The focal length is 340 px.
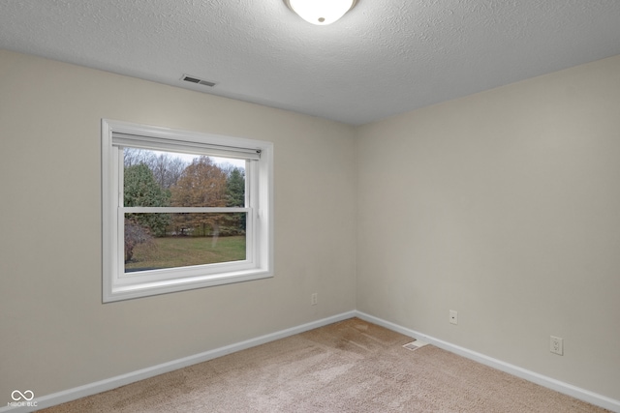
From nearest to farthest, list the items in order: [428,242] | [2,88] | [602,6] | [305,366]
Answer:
[602,6] < [2,88] < [305,366] < [428,242]

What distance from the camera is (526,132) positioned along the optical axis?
260 centimetres

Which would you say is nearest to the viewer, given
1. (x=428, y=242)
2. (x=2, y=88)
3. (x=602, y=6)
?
(x=602, y=6)

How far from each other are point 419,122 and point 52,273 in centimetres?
328

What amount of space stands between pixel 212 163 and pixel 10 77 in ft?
4.90

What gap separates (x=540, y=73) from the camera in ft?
8.06

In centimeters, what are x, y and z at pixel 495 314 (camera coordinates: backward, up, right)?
(-278, -89, 153)

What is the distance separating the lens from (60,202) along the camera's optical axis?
7.53 feet

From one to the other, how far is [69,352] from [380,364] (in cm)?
231

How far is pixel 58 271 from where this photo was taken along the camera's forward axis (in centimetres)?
228

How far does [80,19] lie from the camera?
5.83 ft

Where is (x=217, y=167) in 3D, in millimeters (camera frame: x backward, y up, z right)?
(-3223, 369, -882)

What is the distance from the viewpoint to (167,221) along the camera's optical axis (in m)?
2.93

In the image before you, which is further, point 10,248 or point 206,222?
point 206,222

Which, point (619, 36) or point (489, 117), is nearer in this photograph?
point (619, 36)

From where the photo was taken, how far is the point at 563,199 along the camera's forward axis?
2418 mm

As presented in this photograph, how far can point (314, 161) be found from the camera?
368cm

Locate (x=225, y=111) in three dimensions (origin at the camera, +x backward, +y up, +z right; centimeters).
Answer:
(-304, 85, -76)

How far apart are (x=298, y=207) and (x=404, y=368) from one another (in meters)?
1.77

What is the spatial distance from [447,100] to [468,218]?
3.57ft

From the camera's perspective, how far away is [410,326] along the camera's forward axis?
11.3 ft

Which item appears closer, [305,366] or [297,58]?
[297,58]

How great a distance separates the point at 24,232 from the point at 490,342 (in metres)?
3.54
